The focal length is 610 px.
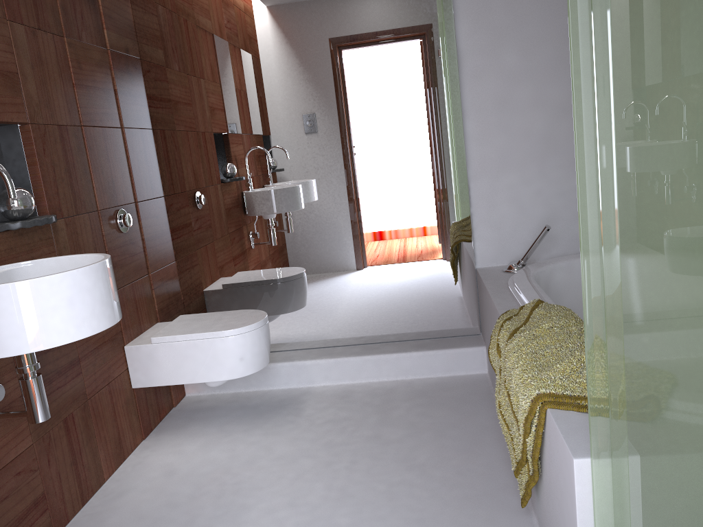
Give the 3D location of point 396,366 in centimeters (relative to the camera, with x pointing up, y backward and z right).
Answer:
(-47, -281, 21)

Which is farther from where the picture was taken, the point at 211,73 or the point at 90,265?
the point at 211,73

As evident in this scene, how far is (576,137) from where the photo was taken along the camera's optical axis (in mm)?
1007

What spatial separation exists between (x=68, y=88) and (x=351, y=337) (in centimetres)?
162

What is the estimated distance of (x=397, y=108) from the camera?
274 centimetres

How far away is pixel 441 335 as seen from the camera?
2.92 meters

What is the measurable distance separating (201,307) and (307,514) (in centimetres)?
142

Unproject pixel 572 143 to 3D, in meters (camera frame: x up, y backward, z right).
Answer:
(0.54, -2.72, 0.98)

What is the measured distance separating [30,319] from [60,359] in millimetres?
688

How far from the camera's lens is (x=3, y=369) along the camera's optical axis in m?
1.73

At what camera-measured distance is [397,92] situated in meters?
2.72

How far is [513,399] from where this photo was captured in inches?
64.7

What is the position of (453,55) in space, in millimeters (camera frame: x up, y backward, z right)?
(912, -2673, 448)

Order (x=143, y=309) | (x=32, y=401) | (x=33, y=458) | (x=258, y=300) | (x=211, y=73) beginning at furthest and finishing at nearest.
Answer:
(x=258, y=300), (x=211, y=73), (x=143, y=309), (x=33, y=458), (x=32, y=401)

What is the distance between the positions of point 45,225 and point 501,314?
1.54m

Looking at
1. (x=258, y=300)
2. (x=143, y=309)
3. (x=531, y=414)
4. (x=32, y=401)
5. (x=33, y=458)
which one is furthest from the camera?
(x=258, y=300)

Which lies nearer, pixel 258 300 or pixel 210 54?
pixel 210 54

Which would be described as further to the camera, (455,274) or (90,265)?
(455,274)

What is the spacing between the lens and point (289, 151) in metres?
2.82

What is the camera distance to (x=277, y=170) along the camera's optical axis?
2.85m

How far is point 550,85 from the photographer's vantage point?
8.79 ft

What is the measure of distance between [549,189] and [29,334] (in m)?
2.19

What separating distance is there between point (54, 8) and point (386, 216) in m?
1.55
